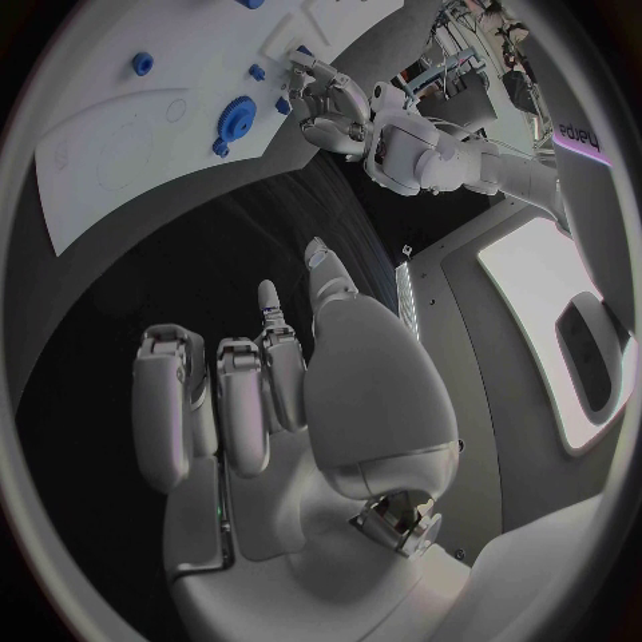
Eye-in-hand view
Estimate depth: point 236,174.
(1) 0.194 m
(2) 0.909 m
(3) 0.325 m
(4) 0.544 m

3

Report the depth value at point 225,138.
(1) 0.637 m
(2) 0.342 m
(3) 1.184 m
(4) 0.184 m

4

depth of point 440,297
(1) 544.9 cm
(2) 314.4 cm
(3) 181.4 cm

3

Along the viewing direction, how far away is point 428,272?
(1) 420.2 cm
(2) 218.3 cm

2

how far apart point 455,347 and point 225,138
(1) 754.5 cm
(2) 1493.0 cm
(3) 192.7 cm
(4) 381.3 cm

3

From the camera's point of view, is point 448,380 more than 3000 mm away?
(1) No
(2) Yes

1

